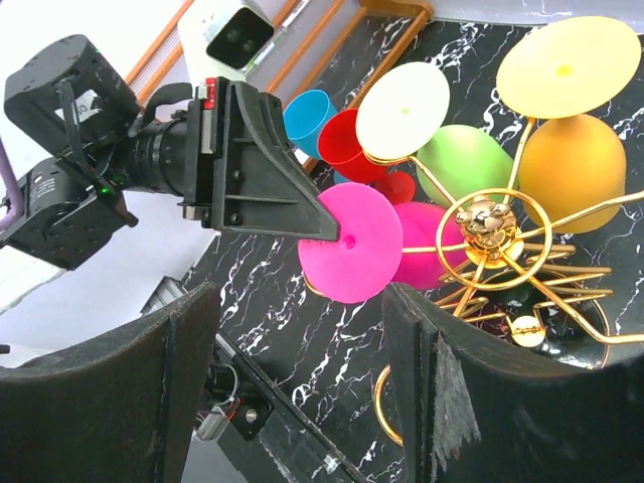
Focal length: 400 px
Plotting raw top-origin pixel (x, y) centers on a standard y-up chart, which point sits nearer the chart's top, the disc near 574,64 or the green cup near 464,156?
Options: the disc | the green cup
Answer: the green cup
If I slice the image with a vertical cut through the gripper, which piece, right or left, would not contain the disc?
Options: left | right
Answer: left
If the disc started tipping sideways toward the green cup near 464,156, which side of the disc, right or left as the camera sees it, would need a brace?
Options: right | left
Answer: left
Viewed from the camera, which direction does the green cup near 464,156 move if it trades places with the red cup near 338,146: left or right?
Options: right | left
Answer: left
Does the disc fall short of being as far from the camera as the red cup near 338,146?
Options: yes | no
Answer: yes
